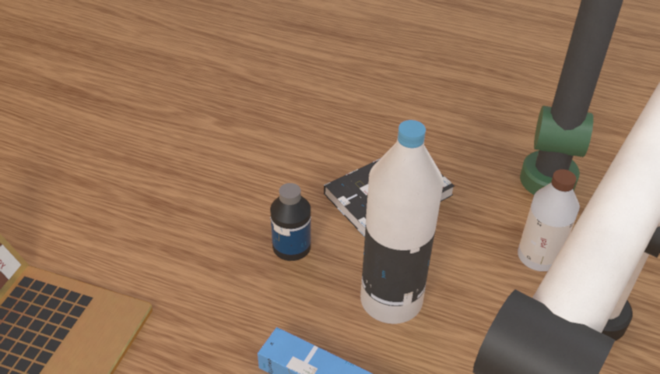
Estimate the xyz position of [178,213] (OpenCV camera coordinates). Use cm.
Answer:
(-23.6, 4.1, 114.7)

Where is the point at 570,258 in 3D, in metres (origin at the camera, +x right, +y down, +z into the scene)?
(0.151, 0.045, 0.462)

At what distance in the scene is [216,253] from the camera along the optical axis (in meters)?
1.090

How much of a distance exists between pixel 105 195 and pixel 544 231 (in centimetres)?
67.4

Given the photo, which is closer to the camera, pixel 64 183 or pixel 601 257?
pixel 601 257

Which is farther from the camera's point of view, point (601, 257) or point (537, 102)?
point (537, 102)

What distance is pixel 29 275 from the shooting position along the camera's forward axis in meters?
1.041

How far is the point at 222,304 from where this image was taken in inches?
40.35

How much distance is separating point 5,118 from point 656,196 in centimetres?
114.7

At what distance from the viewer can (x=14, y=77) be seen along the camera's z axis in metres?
1.388

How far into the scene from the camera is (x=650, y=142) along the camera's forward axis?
50.2 centimetres

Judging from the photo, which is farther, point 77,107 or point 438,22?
point 438,22

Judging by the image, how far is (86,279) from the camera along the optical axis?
105.2 cm

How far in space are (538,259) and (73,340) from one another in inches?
25.62

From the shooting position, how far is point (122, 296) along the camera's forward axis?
3.337 feet

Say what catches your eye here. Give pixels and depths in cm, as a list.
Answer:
- bottle [549,221]: 100.4 cm

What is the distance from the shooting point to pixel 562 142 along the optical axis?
1104 millimetres

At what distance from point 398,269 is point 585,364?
515 millimetres
